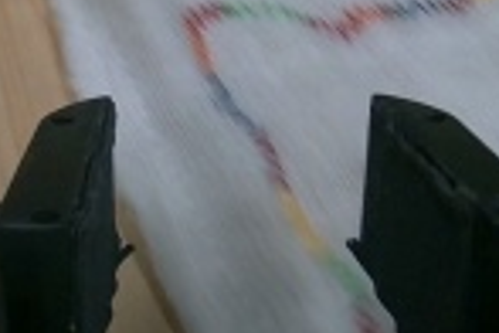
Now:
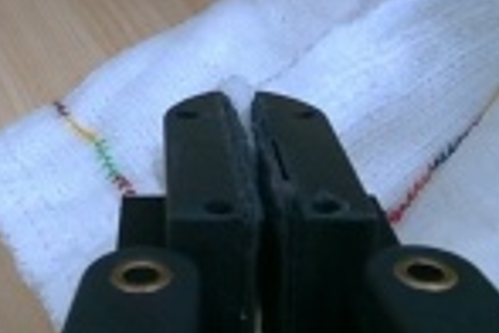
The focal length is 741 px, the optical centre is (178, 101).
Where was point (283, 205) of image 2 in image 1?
on the gripper
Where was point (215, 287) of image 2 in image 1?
on the gripper
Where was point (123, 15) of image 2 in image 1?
hidden
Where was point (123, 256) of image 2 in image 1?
on the gripper
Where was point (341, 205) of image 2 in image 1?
on the gripper
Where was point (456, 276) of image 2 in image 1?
on the gripper
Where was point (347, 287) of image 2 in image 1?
on the gripper
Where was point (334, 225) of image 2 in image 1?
on the gripper
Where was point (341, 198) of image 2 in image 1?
on the gripper
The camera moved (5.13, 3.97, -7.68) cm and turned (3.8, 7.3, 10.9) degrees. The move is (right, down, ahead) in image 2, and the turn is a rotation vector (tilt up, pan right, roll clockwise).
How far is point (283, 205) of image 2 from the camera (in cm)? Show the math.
Match in image 1: it moves with the camera, so can't triangulate
Depth ≈ 8.1 cm
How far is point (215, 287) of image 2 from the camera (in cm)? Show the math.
Match in image 1: it moves with the camera, so can't triangulate
Depth ≈ 7.7 cm
